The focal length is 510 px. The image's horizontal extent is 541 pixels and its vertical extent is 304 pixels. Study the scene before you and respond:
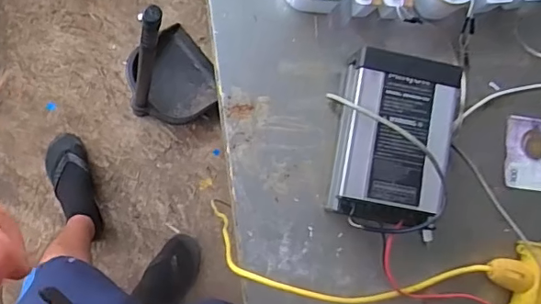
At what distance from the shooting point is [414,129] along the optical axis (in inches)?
21.96

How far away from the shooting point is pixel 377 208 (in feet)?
1.88

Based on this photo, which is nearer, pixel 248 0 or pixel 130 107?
pixel 248 0

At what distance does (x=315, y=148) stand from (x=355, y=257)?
0.13m

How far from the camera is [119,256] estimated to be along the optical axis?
1.25 meters

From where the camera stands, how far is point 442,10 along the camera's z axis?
2.040 ft

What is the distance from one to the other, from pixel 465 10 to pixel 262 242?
351 mm

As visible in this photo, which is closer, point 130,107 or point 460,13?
point 460,13

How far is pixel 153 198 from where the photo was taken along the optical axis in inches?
50.84

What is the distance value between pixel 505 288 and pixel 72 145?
1009 mm

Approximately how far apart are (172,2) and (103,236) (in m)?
0.65

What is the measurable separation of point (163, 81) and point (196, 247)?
1.415ft

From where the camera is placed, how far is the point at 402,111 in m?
0.56

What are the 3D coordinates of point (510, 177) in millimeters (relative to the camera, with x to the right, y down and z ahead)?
(279, 30, 638)

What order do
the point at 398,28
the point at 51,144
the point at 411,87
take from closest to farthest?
the point at 411,87, the point at 398,28, the point at 51,144

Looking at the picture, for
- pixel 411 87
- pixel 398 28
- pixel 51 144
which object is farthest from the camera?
pixel 51 144

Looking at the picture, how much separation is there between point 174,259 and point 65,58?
594 millimetres

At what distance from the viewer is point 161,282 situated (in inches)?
48.57

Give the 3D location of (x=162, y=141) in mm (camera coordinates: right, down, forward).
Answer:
(-284, -26, 1313)

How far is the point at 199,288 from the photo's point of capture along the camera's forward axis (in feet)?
4.11

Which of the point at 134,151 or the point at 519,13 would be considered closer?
the point at 519,13

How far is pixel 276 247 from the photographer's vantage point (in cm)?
56.3

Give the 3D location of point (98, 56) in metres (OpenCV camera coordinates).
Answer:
(-0.453, -0.252, 1.308)
